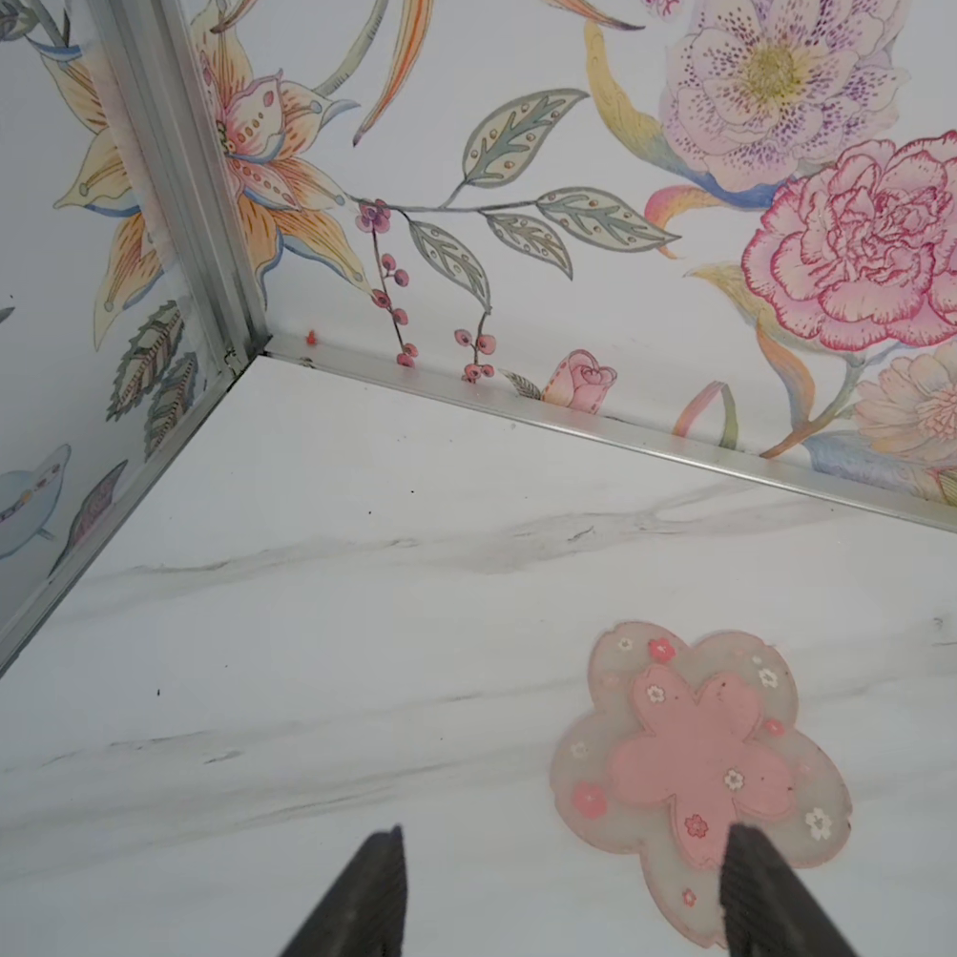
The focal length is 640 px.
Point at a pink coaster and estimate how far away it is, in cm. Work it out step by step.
Pixel: (687, 759)
Endpoints: (596, 846), (793, 684)
Size in the image = sqrt((793 - 596)**2 + (846 - 684)**2) = 255 px
True size ~ 14.1 cm
Depth = focal length * true size / size in the image = 640 * 14.1 / 255 = 35.4 cm
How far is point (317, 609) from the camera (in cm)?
36.4
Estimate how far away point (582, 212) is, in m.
0.405
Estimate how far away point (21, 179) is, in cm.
33.5
